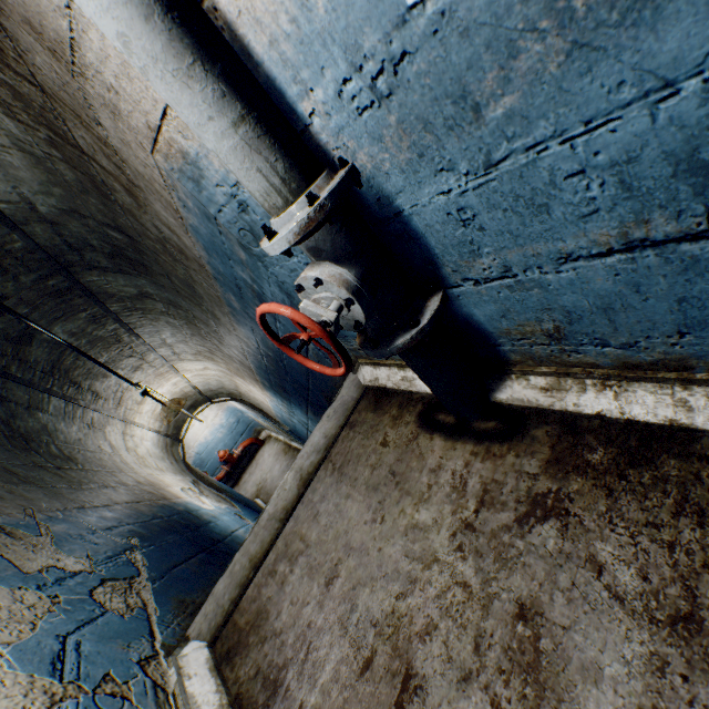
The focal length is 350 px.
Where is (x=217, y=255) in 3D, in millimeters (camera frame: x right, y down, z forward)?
(-782, -567, 2027)

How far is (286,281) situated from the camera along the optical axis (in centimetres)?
184

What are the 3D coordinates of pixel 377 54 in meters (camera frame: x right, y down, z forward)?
(0.05, -0.63, 0.74)

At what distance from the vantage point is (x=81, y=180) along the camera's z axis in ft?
6.64

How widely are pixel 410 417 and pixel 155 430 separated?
487cm

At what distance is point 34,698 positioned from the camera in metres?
1.08

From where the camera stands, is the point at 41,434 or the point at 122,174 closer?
the point at 122,174

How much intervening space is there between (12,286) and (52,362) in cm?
88

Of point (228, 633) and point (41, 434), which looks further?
point (41, 434)

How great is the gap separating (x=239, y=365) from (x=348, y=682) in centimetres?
371

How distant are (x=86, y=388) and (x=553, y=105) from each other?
14.4 ft

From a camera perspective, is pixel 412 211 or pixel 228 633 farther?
pixel 228 633

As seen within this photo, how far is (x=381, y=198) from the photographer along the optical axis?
1.05 metres

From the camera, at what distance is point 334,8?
0.71 meters

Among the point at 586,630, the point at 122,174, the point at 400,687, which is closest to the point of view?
the point at 586,630

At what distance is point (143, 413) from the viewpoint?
16.1 ft

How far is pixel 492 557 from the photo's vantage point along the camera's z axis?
1162 millimetres

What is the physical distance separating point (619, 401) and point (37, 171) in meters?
2.99

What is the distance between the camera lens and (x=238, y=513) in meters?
5.91

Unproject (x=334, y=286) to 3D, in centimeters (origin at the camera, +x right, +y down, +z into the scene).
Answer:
(-6, -20, 106)

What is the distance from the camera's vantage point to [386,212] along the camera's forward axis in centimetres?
108

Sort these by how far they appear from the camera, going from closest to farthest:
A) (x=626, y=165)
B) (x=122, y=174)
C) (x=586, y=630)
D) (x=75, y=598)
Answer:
(x=626, y=165), (x=586, y=630), (x=75, y=598), (x=122, y=174)

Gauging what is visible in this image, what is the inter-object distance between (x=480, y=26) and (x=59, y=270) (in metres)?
3.14
